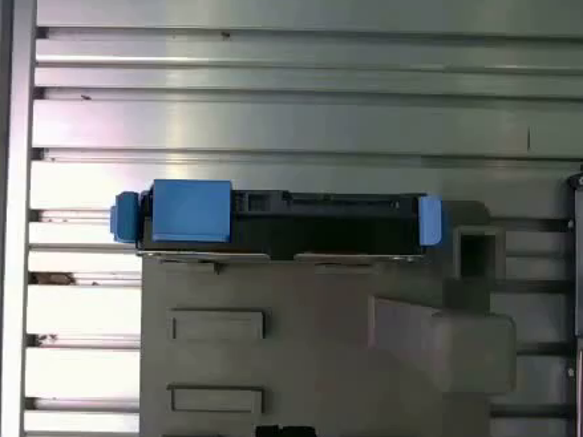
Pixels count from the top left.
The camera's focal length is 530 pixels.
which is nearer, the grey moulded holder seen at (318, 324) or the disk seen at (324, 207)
the disk

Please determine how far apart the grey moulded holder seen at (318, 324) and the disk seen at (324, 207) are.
157 millimeters

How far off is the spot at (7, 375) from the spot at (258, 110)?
232 millimeters

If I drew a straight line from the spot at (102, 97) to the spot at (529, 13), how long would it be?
283 millimeters

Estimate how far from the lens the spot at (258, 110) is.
343 millimeters

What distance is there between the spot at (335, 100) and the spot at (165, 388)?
211 millimeters

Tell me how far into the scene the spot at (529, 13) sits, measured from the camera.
362 millimeters

